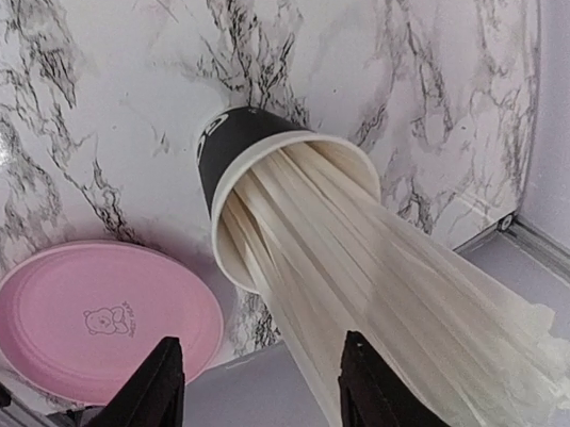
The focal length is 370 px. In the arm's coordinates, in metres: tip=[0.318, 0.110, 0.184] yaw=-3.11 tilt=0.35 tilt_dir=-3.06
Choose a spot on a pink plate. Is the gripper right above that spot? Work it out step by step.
Pink plate: at (98, 315)
Spot straight below the gripper: (169, 141)
Offset right in the image: about -0.084 m
Offset up in the image: about -0.140 m
Image right, in the arm's axes = (cos(yaw), sin(yaw)) = (cos(-3.11), sin(-3.11)) = (-1.000, -0.032)
Image up, in the arm's axes = (-sin(yaw), cos(yaw)) = (0.032, -1.000)
Move = offset right * image right + offset up * image up = -0.084 * (-1.000, -0.032) + (-0.140) * (0.032, -1.000) = (0.080, 0.143) m
New position = tip + move = (0.318, 0.110) + (0.080, 0.143) = (0.398, 0.253) m
Length of the move = sqrt(0.080^2 + 0.143^2) = 0.164 m
Lined up (within 0.02 m)? 0.164 >= 0.02, so no
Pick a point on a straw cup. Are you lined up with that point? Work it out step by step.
Straw cup: at (237, 155)
Spot straight below the gripper: (169, 141)
Offset right in the image: about 0.020 m
Offset up in the image: about 0.023 m (measured in the arm's xy plane; from this camera angle, the point appears below the landing spot)
Image right, in the arm's axes = (cos(yaw), sin(yaw)) = (cos(-3.11), sin(-3.11)) = (-1.000, -0.032)
Image up, in the arm's axes = (-sin(yaw), cos(yaw)) = (0.032, -1.000)
Move = offset right * image right + offset up * image up = 0.020 * (-1.000, -0.032) + 0.023 * (0.032, -1.000) = (-0.019, -0.024) m
New position = tip + move = (0.318, 0.110) + (-0.019, -0.024) = (0.299, 0.086) m
Length of the move = sqrt((-0.019)^2 + (-0.024)^2) = 0.031 m
Lined up (within 0.02 m)? 0.031 >= 0.02, so no
